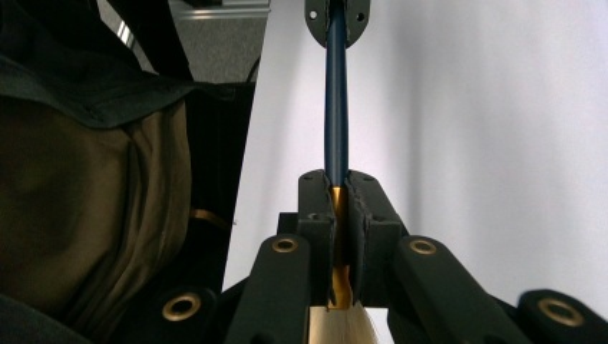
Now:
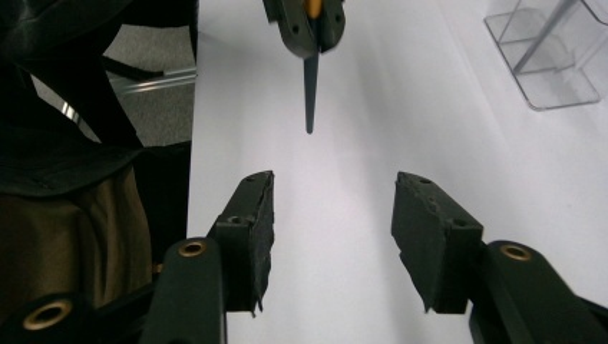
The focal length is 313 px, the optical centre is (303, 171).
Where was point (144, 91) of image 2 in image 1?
[200, 19]
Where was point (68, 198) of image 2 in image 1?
[117, 126]
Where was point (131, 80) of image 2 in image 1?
[188, 6]
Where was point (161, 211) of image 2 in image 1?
[205, 154]
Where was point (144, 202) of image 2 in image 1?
[190, 142]
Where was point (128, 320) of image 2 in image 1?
on the gripper
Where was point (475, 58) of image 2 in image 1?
out of view
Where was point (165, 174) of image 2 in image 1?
[214, 116]
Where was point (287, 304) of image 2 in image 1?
hidden
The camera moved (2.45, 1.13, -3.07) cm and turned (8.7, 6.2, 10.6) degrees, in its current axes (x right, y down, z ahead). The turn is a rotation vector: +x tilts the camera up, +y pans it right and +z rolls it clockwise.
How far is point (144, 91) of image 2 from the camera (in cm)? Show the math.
Match in image 1: (200, 19)
Lens distortion: small
With the camera's turn undone = (200, 19) rotated by (-8.7, -6.2, -10.6) degrees = (146, 92)
Shift in x = 146 − 144 = 2 px, too small to triangulate
Depth by eye ≈ 127.1 cm
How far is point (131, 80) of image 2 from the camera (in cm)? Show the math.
Match in image 1: (188, 6)
Lens distortion: small
With the camera's turn undone = (188, 6) rotated by (-8.7, -6.2, -10.6) degrees = (132, 82)
Shift in y = 82 − 80 = 2 px, too small to triangulate
Depth by eye ≈ 126.4 cm
